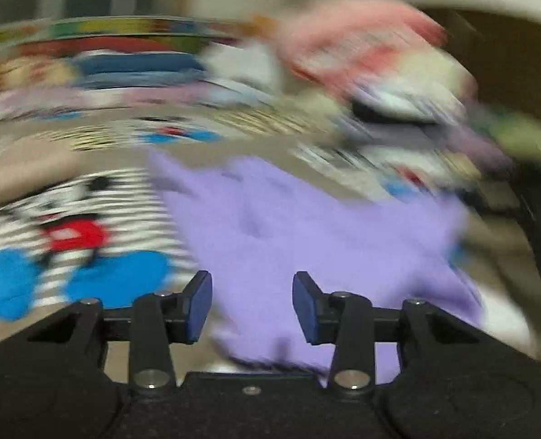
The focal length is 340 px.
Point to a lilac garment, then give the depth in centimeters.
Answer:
(296, 226), 34.8 centimeters

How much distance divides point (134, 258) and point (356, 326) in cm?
27.9

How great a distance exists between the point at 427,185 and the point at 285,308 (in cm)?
44.6

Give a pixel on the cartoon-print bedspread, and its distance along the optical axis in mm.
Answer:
(23, 236), 319 mm

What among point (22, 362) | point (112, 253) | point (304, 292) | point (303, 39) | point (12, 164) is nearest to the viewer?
point (22, 362)

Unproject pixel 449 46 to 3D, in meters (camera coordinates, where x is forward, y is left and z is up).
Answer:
(1.107, -0.736, 0.684)

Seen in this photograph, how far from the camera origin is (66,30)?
4.101 ft

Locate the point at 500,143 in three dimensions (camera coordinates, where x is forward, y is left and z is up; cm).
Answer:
(77.1, -64.4, 19.9)

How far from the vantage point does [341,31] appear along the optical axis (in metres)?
1.009

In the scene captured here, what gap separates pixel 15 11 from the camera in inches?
42.53

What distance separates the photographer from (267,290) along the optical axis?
0.274 metres

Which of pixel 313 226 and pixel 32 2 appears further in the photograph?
pixel 32 2

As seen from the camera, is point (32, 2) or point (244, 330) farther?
point (32, 2)

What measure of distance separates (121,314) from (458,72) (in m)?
1.239

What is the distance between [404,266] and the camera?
0.292m

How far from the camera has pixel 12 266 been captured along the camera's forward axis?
0.878 feet

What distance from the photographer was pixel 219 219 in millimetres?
372

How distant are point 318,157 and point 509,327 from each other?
500 millimetres

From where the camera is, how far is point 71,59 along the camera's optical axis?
3.667 feet
